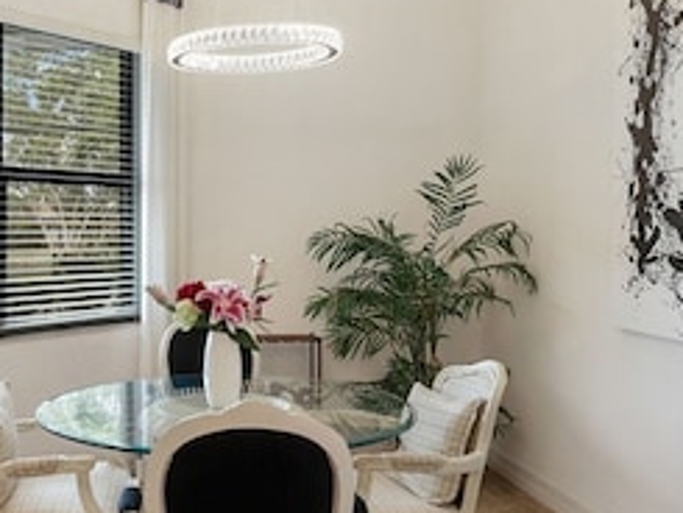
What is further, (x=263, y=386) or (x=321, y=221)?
(x=321, y=221)

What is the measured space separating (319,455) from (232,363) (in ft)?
3.16

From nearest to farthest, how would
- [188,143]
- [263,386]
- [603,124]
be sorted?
1. [263,386]
2. [603,124]
3. [188,143]

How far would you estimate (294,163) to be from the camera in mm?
4666

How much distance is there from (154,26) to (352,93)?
1.26 metres

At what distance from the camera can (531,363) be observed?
4.38 metres

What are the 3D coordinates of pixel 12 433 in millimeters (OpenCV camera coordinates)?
(-1051, 569, 2287)

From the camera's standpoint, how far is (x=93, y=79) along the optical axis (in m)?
4.00

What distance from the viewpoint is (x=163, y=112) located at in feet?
13.8

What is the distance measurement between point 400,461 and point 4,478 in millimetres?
1218

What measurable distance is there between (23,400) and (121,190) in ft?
4.27

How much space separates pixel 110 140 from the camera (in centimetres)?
413

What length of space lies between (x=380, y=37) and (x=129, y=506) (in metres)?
3.33

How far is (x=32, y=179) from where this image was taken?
12.1 ft

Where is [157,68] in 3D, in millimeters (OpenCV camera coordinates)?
(-1040, -1055, 4150)

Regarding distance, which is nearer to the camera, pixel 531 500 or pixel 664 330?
pixel 664 330

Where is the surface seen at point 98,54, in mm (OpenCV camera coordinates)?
(-1343, -1120, 4023)

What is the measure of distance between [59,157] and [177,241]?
2.80ft

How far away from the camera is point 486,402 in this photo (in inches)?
103

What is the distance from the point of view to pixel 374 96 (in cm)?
476

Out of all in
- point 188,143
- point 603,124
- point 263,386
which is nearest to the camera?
point 263,386

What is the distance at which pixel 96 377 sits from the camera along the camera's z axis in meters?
3.96

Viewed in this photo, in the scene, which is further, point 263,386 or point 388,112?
point 388,112
